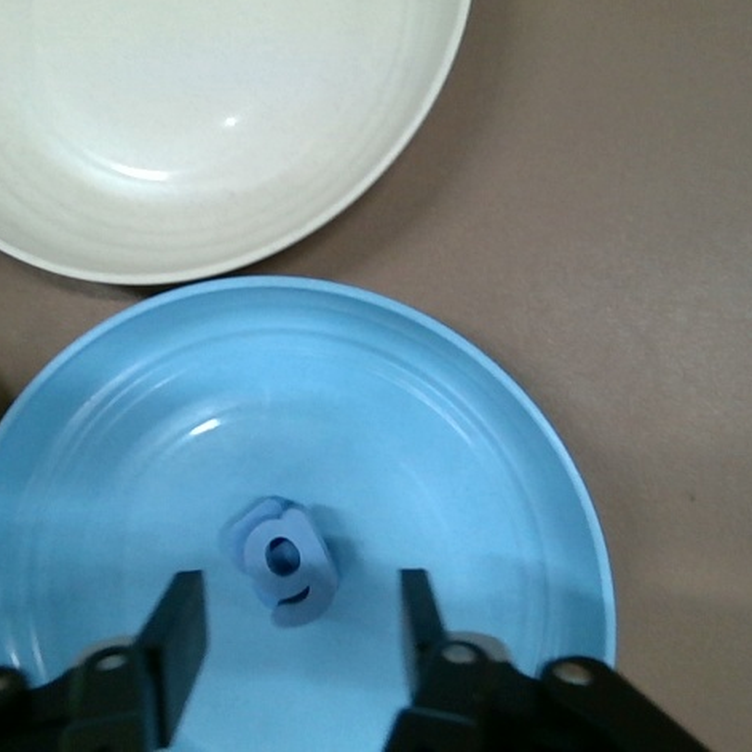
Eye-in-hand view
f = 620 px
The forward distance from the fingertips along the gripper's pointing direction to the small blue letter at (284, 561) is 0.028 metres.
